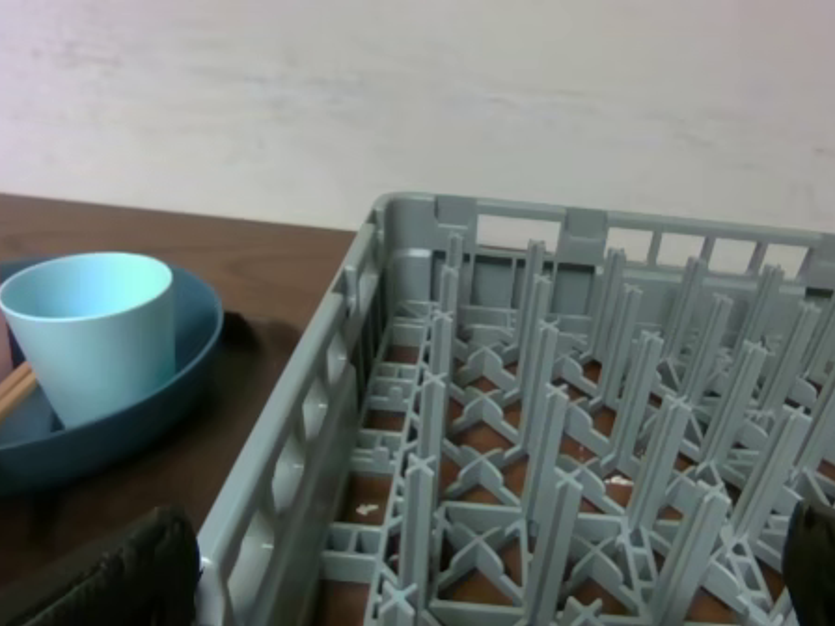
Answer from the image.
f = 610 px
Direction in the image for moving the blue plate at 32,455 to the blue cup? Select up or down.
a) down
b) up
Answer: b)
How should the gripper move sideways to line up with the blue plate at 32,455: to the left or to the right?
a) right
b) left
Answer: b)
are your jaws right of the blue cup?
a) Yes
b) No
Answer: a)
